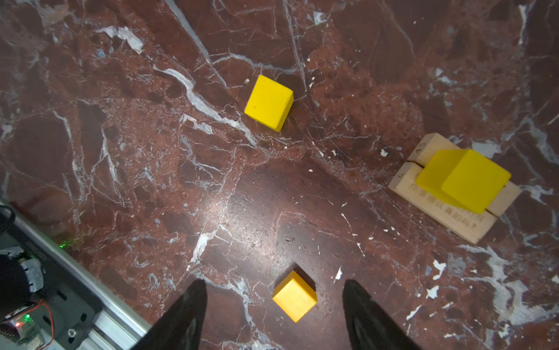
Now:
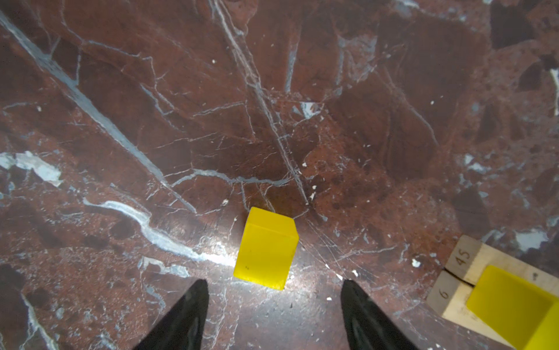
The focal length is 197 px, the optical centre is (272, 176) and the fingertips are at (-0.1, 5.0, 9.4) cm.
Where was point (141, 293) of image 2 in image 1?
[177, 141]
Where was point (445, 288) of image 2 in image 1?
[402, 171]
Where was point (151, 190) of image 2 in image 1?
[198, 64]
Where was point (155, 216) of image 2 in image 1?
[197, 84]
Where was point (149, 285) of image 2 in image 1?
[183, 136]
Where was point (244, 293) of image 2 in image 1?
[248, 154]
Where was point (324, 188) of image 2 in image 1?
[320, 80]
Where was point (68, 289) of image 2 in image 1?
[131, 129]
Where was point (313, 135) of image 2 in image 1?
[318, 37]
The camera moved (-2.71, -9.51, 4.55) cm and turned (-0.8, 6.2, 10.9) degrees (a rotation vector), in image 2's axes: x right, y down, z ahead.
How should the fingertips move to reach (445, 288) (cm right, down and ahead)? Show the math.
Same point in image 1: (402, 171)
Lens distortion: small
With the camera's turn undone = (402, 171) rotated by (0.8, -6.2, -10.9) degrees = (370, 148)
Parallax in y = 148 − 288 = -140 px
Pixels from centre = 148 − 176 = -28 px
Depth = (focal length × move down − pixels from centre × move ahead) / parallax = (197 × (-9.51) − (-28) × 4.55) / (-140) = (-1873.47 − (-127.4)) / (-140) = -1746.07 / (-140) = 12.5 cm
Right of the camera ≈ 11.0 cm
Down from the camera ≈ 6.7 cm
From the fingertips = (right, down, depth) − fingertips = (11.0, 6.7, 12.5) − (-0.1, 5.0, 9.4) = (11.1, 1.7, 3.1) cm
Would the fingertips close on that exact spot? no
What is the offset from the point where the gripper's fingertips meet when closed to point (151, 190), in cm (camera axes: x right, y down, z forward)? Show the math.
Same point in image 1: (198, 64)
Lens distortion: small, but non-square pixels can throw off triangulation
Estimated depth ≈ 13.4 cm
Right of the camera = (x − centre x) × depth / focal length = (151 − 272) × 13.4 / 197 = -8.2 cm
Down from the camera = (y − centre y) × depth / focal length = (190 − 176) × 13.4 / 197 = 1.0 cm
From the fingertips = (right, down, depth) − fingertips = (-8.2, 1.0, 13.4) − (-0.1, 5.0, 9.4) = (-8.1, -4.0, 4.0) cm
Would the fingertips close on that exact spot? no
